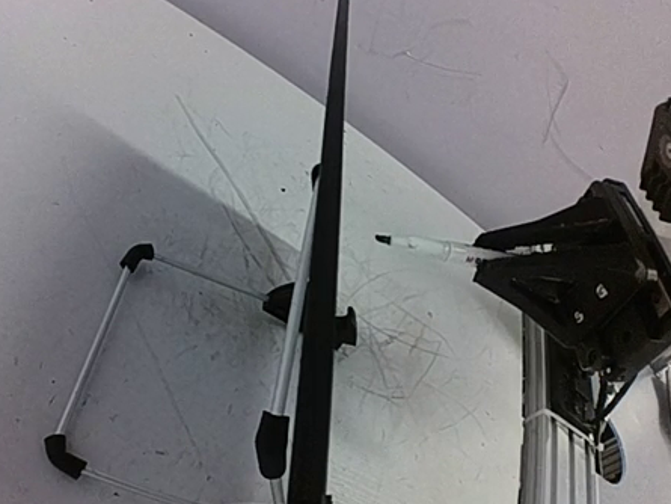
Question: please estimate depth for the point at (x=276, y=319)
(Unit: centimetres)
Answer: 36.3

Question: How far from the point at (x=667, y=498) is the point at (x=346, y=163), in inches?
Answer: 23.4

